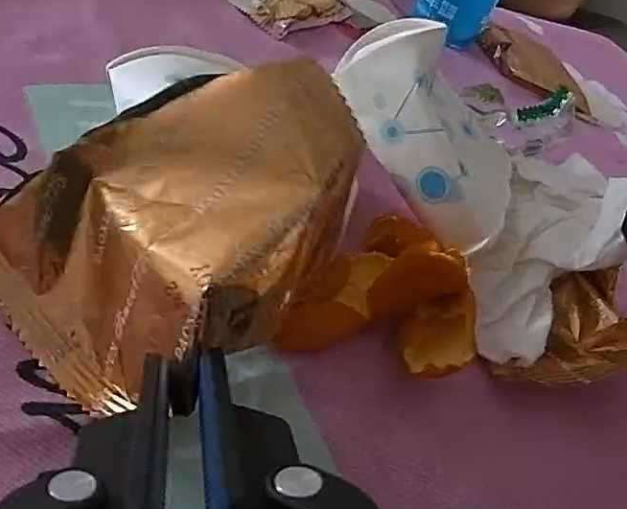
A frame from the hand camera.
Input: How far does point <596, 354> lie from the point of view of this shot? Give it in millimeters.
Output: 191 mm
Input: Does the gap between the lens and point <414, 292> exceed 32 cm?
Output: no
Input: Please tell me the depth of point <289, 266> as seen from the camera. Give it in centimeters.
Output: 12.8 cm
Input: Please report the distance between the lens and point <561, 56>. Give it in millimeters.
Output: 477 mm
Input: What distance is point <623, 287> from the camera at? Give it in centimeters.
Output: 26.4 cm
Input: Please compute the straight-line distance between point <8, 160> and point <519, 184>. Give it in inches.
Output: 7.4 in
